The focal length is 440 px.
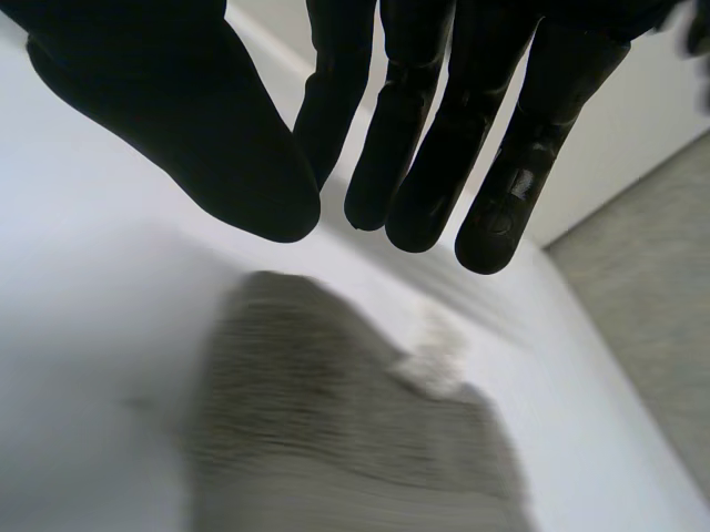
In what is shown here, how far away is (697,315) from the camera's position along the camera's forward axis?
0.622 metres

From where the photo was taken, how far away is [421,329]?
300 mm

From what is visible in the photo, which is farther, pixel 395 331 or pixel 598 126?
pixel 598 126

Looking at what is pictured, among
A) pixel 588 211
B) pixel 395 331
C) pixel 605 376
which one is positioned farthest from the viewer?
pixel 588 211

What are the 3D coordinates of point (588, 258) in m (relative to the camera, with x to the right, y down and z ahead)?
(0.433, -0.007, 0.794)

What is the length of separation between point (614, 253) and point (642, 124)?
8.50 inches

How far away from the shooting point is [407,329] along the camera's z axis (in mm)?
288

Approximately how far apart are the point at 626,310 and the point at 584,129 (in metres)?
0.300

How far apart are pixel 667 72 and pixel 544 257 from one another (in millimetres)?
341

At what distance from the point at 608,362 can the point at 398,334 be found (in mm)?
511

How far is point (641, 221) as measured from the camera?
747 millimetres

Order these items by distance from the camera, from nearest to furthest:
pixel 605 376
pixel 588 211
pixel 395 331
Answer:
pixel 395 331, pixel 605 376, pixel 588 211

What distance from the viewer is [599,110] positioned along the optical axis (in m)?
0.664

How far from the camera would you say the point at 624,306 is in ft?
2.321

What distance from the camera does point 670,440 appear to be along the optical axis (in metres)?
0.583

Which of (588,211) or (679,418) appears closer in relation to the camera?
(679,418)

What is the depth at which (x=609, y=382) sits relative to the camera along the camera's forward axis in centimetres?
56.8

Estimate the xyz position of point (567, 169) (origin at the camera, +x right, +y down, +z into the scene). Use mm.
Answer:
(366, -158, 736)

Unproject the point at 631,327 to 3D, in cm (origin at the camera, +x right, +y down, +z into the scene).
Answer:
(44.3, 10.3, 68.5)

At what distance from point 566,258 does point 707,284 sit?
0.230 meters

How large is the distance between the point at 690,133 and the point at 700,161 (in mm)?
49

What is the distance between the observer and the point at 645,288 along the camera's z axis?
0.694 metres
